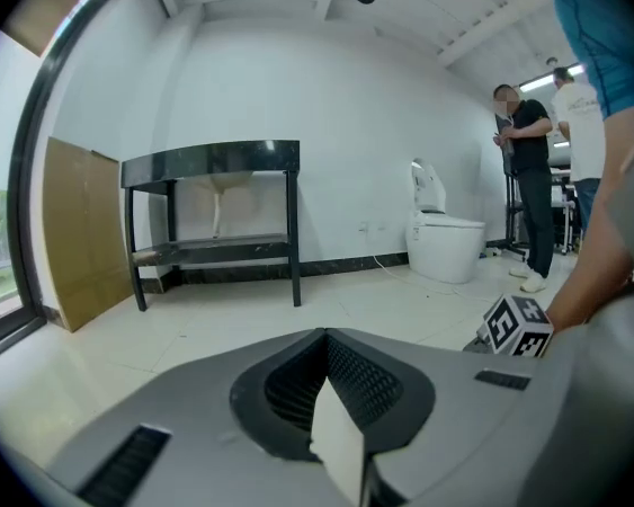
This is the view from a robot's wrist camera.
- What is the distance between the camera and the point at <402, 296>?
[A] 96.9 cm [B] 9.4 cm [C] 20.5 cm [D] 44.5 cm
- [A]
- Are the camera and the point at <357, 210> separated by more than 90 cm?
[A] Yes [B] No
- [A]
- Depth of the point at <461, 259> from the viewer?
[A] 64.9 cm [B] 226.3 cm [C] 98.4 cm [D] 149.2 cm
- [C]
